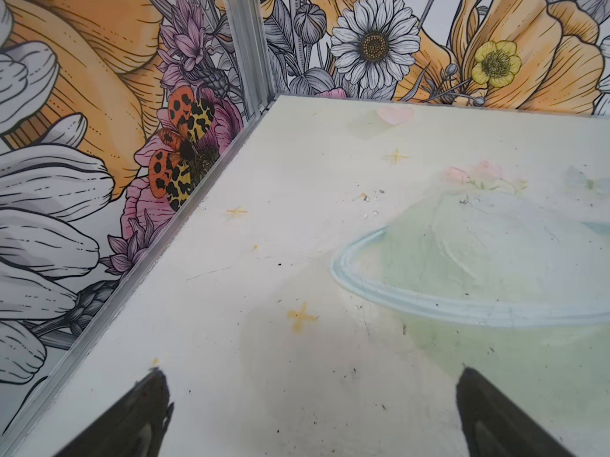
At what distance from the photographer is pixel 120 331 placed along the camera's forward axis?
0.251 metres

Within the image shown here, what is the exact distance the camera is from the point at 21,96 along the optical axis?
228 mm

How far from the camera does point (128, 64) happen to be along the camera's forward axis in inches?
12.09

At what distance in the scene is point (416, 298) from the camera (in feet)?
0.762

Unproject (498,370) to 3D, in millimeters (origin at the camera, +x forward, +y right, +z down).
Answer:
(192, 130, 89)

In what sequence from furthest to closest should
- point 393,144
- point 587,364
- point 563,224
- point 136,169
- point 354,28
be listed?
point 354,28 > point 393,144 > point 136,169 > point 563,224 > point 587,364

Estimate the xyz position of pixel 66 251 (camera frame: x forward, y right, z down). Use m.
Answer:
(0.278, -0.217, 0.020)

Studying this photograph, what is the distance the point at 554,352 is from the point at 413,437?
0.369 ft

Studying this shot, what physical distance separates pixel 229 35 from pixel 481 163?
0.403 m

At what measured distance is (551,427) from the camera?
6.68 inches

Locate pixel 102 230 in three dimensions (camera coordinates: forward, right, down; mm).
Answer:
(309, -206, 1)

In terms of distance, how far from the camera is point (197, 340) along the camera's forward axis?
237 mm

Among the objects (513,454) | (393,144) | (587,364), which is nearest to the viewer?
(513,454)

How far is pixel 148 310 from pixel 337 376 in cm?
17.0

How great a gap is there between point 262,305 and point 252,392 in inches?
2.46

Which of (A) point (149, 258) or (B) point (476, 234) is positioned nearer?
(B) point (476, 234)

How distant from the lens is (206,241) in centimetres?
30.4

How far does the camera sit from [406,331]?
21.7cm

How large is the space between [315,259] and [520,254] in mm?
177

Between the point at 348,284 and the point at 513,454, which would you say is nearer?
the point at 513,454

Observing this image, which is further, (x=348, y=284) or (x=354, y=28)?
(x=354, y=28)

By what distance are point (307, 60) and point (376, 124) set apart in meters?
0.180

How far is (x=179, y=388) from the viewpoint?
21.5 centimetres
